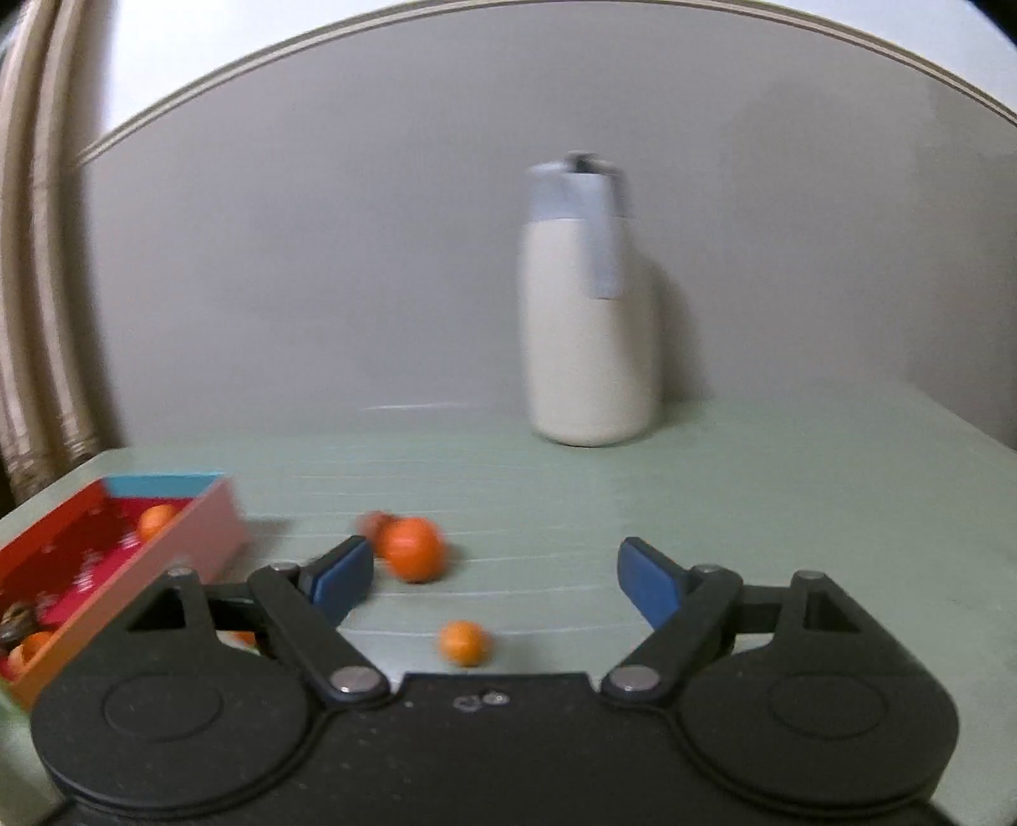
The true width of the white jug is 0.126 meters.
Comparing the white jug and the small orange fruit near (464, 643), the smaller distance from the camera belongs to the small orange fruit.
